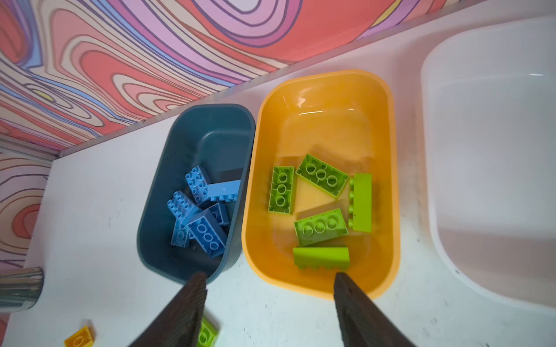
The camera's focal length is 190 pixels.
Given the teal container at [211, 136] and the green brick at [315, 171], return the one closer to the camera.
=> green brick
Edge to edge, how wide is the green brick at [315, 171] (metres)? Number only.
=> 0.033
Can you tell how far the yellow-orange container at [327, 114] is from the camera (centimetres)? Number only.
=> 30.3
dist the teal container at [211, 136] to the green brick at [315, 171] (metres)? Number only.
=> 0.216
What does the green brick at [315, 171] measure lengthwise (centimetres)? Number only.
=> 6.4
